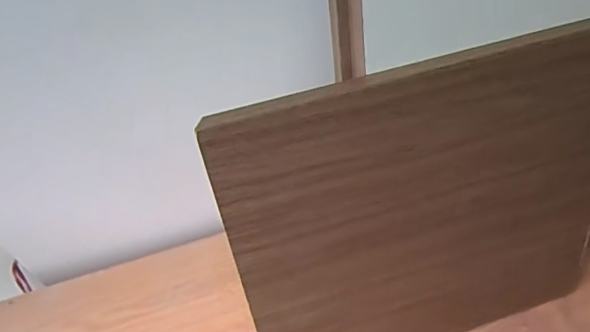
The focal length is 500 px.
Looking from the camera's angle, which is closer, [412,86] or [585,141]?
[412,86]

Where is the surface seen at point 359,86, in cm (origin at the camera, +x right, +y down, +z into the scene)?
(6.0, -7.2, 46.1)

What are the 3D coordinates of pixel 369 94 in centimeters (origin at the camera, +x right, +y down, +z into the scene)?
(7.0, -6.6, 46.5)

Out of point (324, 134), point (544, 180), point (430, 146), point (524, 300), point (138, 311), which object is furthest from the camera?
point (138, 311)

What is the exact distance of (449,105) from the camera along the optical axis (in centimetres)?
49.5

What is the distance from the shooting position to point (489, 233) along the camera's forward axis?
615mm

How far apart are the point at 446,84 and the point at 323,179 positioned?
0.492 feet

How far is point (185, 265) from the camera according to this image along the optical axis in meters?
0.843

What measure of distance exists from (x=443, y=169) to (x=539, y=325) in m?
0.358

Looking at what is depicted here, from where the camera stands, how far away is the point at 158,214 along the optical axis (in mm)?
981

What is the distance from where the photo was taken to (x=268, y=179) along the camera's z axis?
0.478 metres

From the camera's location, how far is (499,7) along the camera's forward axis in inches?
22.43

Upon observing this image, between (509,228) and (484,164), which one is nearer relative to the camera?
(484,164)

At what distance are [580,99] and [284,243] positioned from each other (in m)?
0.347

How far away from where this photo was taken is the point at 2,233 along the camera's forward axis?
78.8 centimetres

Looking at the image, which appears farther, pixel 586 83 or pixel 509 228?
pixel 509 228

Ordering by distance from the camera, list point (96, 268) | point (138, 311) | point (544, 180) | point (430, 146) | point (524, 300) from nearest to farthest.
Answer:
point (430, 146)
point (544, 180)
point (524, 300)
point (138, 311)
point (96, 268)

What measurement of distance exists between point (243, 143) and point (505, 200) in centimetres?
33.2

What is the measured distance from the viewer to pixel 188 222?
40.01 inches

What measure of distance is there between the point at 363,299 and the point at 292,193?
0.673 ft

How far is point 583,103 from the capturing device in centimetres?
52.3

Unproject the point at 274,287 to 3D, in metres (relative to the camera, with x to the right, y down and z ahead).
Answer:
(-0.022, 0.136, 0.560)

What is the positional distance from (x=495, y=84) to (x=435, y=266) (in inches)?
9.73
